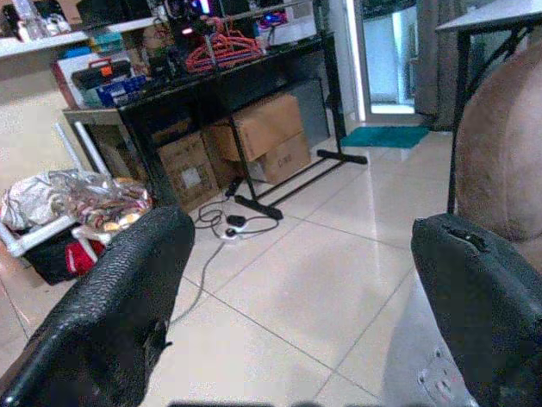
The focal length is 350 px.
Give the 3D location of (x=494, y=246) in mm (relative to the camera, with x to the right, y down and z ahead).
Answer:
(46, 9, 71)

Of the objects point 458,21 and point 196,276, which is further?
point 196,276

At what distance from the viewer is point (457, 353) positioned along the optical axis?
0.261ft

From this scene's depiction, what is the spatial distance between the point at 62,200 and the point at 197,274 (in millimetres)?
712

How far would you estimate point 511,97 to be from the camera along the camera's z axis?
0.653 m

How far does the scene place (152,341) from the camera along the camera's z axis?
0.072 m

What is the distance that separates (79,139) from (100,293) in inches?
78.93

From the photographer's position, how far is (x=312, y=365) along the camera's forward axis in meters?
0.971

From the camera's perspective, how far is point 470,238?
0.246 ft

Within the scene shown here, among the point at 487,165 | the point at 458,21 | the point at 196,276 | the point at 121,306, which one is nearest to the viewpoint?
the point at 121,306

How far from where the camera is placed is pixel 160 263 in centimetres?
7.5

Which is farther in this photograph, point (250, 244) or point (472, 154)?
point (250, 244)

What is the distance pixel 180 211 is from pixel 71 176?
1.578 meters

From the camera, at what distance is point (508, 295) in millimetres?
62

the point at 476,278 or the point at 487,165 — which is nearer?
the point at 476,278

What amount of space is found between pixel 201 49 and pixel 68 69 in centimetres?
67.1

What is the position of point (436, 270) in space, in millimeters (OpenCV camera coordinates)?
(41, 17, 87)

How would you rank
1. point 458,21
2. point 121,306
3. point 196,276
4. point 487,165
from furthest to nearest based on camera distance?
point 196,276
point 458,21
point 487,165
point 121,306

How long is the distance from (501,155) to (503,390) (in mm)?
687

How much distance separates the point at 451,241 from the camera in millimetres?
77

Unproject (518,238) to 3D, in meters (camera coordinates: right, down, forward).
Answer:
(0.484, 0.068, 0.675)

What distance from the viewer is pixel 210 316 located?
1.217 metres
